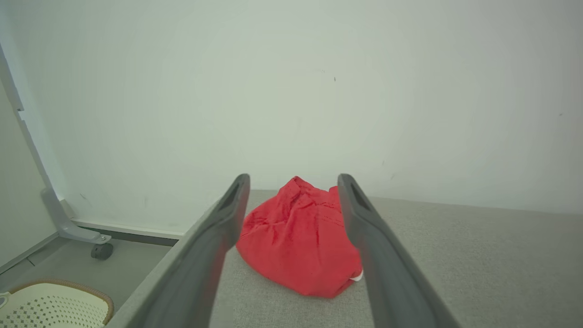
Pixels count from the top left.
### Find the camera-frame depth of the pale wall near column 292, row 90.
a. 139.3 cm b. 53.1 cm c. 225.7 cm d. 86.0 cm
b.

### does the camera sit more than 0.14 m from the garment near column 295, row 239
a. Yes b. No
a.

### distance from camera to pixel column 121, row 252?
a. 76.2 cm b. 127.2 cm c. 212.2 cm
a.

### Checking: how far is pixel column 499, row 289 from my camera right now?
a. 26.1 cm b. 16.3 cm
a.

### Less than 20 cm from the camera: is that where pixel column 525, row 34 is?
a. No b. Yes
a.

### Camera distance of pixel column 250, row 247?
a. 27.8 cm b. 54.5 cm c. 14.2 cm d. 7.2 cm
a.

